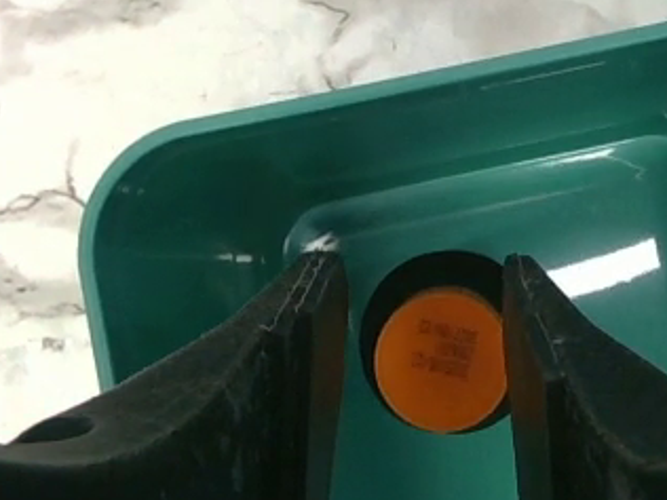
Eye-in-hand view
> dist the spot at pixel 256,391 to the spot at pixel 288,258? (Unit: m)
0.186 meters
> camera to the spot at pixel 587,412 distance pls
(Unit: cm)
7.6 centimeters
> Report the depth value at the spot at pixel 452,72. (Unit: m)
0.149 meters
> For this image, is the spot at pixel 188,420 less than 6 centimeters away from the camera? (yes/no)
no
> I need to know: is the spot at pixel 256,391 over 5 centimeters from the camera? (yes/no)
yes
